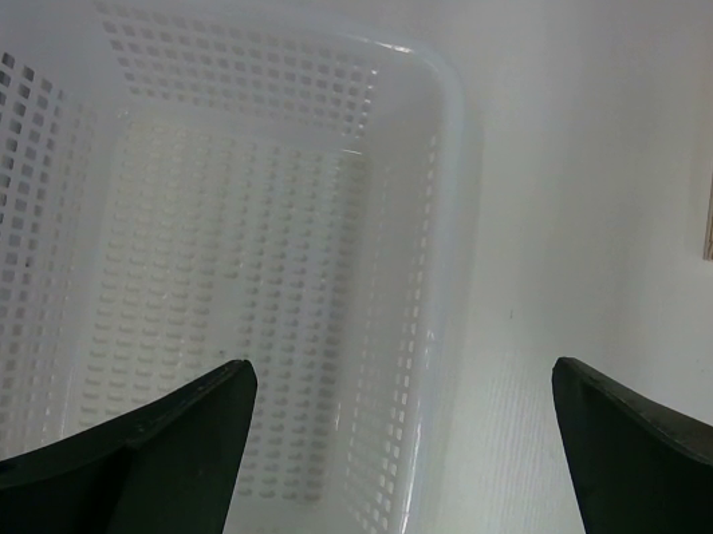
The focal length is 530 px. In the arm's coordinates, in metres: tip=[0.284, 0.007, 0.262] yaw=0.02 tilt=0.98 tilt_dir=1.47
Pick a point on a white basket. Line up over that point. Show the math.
White basket: at (211, 174)
Going straight down, the gripper lands at: (345, 360)
Offset right in the picture: about -0.099 m
Offset up in the picture: about 0.134 m
Picture right, in the arm's axes = (cos(yaw), sin(yaw)) = (cos(0.02), sin(0.02)) = (1.000, 0.020)
Picture up, in the arm's axes = (-sin(yaw), cos(yaw)) = (-0.020, 1.000)
Move = offset right * picture right + offset up * picture up = -0.099 * (1.000, 0.020) + 0.134 * (-0.020, 1.000) = (-0.102, 0.132) m
Goal = tip + move = (0.284, 0.007) + (-0.102, 0.132) = (0.182, 0.139) m
Distance to move = sqrt((-0.102)^2 + 0.132^2) = 0.167 m
Lined up before moving (within 0.02 m)? 0.167 >= 0.02, so no
